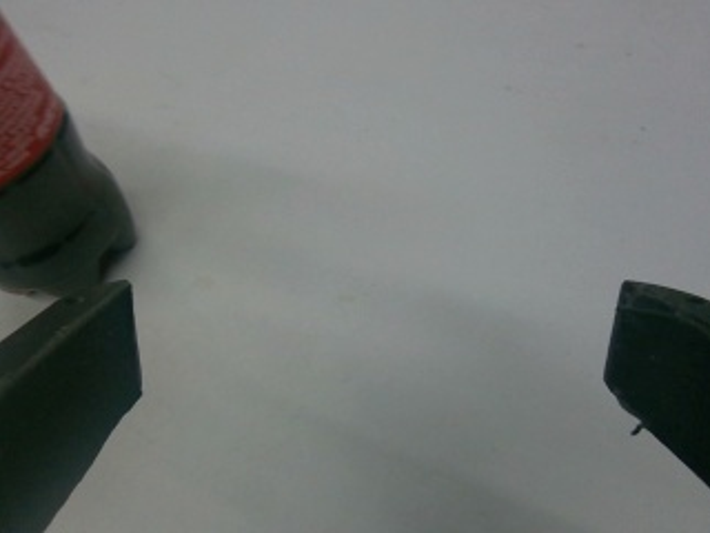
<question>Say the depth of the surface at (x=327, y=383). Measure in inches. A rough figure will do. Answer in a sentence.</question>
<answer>Seen from the camera, the surface at (x=327, y=383) lies at a depth of 7 in.</answer>
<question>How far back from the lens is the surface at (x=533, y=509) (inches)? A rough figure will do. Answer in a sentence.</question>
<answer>Looking through the camera, the surface at (x=533, y=509) is about 6 in away.</answer>
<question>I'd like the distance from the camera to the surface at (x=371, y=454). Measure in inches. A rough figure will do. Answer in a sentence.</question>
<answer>Along the camera's viewing axis, the surface at (x=371, y=454) is 6 in out.</answer>
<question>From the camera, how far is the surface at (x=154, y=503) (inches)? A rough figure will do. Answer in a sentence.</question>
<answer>The surface at (x=154, y=503) lies at roughly 6 in from the camera.</answer>
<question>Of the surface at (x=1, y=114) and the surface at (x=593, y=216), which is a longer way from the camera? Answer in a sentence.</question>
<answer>Of the two, the surface at (x=1, y=114) and the surface at (x=593, y=216), the farther is the surface at (x=593, y=216).</answer>
